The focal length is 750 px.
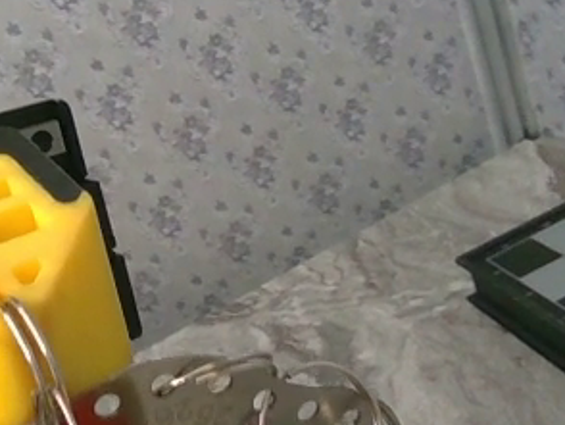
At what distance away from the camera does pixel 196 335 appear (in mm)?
754

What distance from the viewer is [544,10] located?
2.665ft

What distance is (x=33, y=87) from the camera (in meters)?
0.697

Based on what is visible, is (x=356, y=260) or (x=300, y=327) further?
(x=356, y=260)

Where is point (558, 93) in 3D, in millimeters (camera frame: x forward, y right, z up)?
(857, 292, 128)

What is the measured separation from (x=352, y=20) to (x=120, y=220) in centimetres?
32.6

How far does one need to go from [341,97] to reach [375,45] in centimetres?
6.7

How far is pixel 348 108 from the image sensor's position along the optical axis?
848 millimetres

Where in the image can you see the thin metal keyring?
(35, 356)

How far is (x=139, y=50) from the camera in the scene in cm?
73.2

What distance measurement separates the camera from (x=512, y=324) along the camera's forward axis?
60.7 centimetres

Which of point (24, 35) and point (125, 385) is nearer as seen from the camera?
point (125, 385)

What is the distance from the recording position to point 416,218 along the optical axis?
811 mm

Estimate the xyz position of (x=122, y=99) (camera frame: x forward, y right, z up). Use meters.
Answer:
(0.737, -0.161, 0.114)

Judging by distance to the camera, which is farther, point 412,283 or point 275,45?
point 275,45

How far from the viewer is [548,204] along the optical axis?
75.2 cm

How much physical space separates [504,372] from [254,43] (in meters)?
0.402

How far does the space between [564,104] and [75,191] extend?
2.652ft
